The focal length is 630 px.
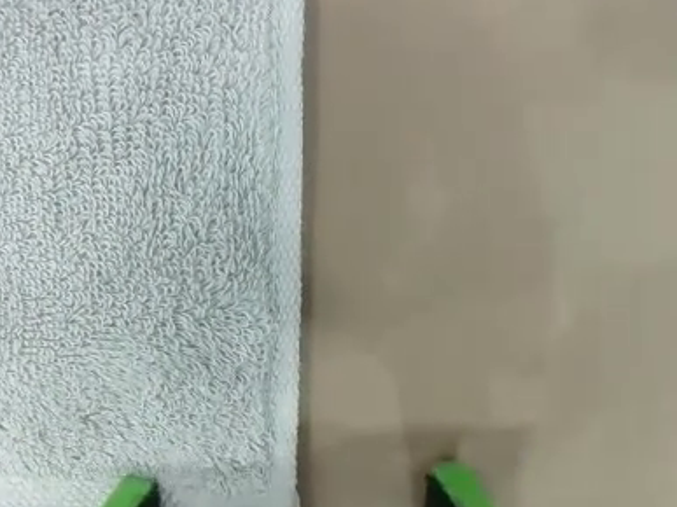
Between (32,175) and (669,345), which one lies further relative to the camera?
(669,345)

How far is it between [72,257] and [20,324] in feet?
0.064

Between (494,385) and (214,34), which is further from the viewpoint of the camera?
(494,385)

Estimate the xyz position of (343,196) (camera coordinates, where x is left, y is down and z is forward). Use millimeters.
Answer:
(-1, -11, 122)

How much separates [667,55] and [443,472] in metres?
0.104

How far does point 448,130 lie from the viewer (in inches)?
4.74

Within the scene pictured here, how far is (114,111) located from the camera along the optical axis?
113mm

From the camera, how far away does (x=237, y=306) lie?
0.125m

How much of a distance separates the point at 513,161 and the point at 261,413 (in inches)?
2.92

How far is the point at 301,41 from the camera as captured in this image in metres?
0.113

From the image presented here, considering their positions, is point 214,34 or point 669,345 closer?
point 214,34

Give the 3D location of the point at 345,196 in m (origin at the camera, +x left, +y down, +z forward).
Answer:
(-0.001, -0.011, 0.122)

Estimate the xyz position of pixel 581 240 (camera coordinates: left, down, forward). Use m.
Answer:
(-0.052, -0.003, 0.129)

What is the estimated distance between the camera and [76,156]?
4.52 inches

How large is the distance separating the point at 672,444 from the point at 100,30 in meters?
0.165

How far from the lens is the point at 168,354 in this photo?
0.127 metres

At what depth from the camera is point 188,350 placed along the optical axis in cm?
12.7

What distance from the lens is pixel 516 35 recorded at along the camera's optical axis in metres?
0.117

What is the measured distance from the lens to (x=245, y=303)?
12.5 centimetres

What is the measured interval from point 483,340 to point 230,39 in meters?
0.080
